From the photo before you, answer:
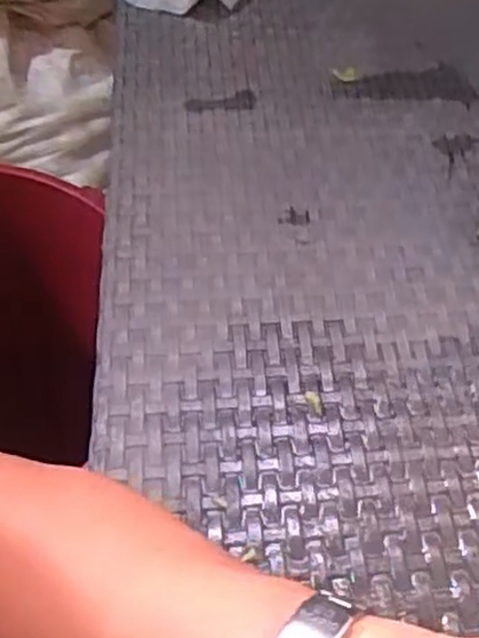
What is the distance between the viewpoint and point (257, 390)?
1.428 feet

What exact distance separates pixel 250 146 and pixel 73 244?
29.0 cm

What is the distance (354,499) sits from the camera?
0.399m

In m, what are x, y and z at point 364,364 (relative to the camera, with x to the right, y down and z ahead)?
(0.075, 0.027, 0.450)

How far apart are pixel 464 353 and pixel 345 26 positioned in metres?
0.345

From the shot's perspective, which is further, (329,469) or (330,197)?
(330,197)

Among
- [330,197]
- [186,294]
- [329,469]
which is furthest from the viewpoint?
[330,197]

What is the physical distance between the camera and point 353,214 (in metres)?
0.521

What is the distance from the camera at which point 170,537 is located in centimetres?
30.9

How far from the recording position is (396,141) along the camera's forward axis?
1.867 ft

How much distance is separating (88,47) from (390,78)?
848mm

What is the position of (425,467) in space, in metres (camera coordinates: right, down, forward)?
(0.103, 0.081, 0.411)

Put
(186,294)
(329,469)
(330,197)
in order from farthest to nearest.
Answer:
(330,197)
(186,294)
(329,469)

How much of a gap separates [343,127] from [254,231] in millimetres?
128

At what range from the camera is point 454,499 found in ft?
1.317

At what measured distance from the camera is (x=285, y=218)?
0.520 m

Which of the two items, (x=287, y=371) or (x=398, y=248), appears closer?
(x=287, y=371)

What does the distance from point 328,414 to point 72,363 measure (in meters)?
0.437

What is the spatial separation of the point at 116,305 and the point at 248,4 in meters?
0.342

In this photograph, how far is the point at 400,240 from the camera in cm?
50.3

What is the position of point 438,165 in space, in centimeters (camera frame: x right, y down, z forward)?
(15.0, -11.6, 55.7)

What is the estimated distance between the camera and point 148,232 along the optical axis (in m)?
0.513
